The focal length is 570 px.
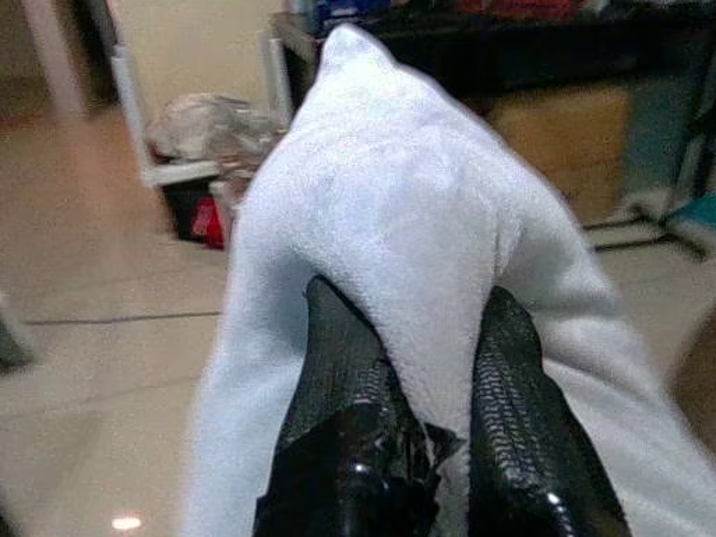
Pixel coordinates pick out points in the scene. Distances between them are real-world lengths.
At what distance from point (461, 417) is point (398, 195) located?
2.9 centimetres

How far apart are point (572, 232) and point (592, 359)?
2.7cm

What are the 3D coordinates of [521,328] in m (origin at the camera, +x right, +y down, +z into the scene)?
(0.020, 0.007, 0.069)

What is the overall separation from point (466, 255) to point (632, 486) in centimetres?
6.4

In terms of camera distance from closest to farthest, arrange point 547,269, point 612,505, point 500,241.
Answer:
1. point 612,505
2. point 500,241
3. point 547,269

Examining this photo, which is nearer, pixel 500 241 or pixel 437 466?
pixel 437 466

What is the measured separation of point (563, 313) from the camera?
115 mm

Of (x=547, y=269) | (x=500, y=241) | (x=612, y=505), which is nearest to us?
(x=612, y=505)

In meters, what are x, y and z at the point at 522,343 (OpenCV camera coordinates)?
(0.019, 0.009, 0.067)

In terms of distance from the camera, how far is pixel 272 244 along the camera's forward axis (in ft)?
0.31

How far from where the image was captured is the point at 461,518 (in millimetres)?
61

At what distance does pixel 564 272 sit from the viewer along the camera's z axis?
0.365 feet

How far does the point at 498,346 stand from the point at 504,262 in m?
0.02

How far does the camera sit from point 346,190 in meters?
0.08

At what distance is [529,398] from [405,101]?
0.373 ft

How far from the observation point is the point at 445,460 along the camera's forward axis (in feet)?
0.20

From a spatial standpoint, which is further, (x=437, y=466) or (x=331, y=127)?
(x=331, y=127)

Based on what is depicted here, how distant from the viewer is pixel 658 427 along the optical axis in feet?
0.38

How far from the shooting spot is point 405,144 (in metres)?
0.09

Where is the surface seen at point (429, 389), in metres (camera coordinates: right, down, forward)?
(0.008, 0.013, 0.062)

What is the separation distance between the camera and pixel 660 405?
12.0cm

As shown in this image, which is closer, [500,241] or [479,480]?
[479,480]

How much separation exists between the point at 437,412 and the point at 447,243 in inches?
0.82
